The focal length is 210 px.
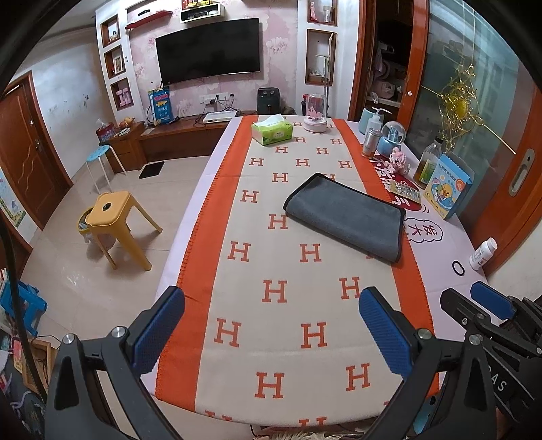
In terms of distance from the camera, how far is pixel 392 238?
1.396ft

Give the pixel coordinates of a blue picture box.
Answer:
[447, 189]

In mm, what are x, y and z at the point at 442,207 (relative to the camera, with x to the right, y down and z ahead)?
(549, -68, 489)

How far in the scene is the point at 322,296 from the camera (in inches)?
14.49

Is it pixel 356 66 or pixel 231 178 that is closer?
pixel 231 178

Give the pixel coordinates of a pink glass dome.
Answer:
[314, 113]

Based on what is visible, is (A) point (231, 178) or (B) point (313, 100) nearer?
(A) point (231, 178)

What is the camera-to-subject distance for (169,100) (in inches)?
73.23

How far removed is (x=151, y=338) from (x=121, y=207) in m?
1.24

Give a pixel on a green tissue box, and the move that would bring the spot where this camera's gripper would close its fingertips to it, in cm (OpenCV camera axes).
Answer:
(271, 132), offset (0.8, -38.9, 57.7)

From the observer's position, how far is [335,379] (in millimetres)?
266

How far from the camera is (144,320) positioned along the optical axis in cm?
7.3

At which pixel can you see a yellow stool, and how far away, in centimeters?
(117, 223), 94.1 centimeters

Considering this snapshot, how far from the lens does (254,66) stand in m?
1.61

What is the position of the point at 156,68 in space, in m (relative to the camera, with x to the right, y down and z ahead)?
(-1.247, -1.772, 1.517)

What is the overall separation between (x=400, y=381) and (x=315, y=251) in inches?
12.96

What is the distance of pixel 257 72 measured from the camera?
1.71 m

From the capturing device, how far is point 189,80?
1689mm

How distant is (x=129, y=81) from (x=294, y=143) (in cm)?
235.0

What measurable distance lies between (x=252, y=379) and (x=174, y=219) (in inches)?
57.50

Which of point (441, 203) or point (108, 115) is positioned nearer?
point (441, 203)
